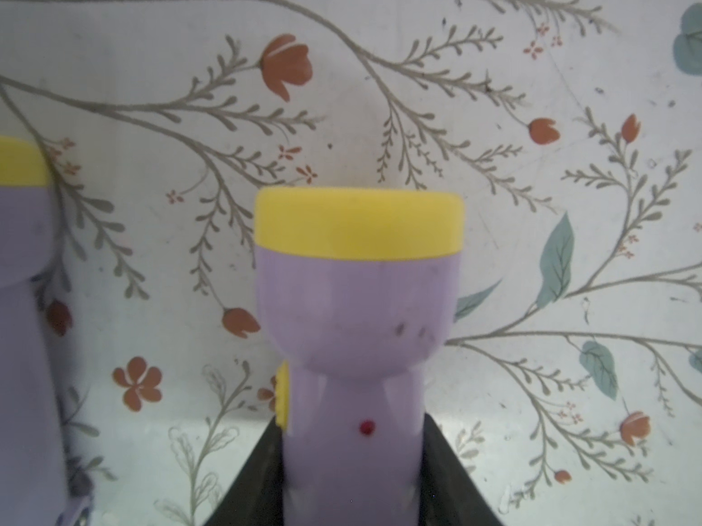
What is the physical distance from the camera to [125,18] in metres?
0.09

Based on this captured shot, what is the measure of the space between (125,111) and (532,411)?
156mm

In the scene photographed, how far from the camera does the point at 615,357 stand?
0.10m

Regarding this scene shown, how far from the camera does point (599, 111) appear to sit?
0.294 ft

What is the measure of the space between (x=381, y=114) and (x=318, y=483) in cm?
9.1

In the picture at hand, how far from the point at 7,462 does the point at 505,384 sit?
0.487 ft

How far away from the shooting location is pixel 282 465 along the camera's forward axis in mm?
80

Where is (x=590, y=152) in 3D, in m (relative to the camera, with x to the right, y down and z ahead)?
(0.073, -0.032, 0.091)

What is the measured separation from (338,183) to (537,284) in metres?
0.07

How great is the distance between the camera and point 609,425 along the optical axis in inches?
4.14

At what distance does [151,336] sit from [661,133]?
0.17m

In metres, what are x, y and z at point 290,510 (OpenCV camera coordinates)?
(-0.014, 0.055, 0.073)

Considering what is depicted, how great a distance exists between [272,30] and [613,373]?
14.8cm

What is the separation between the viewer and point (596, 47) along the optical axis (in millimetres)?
87

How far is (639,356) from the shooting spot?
0.10 metres

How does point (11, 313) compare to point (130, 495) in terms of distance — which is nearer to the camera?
point (11, 313)

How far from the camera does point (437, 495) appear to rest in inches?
2.81

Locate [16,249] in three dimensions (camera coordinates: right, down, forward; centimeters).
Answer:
(-8.5, -0.3, 7.9)

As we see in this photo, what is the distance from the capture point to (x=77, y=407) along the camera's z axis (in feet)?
0.33
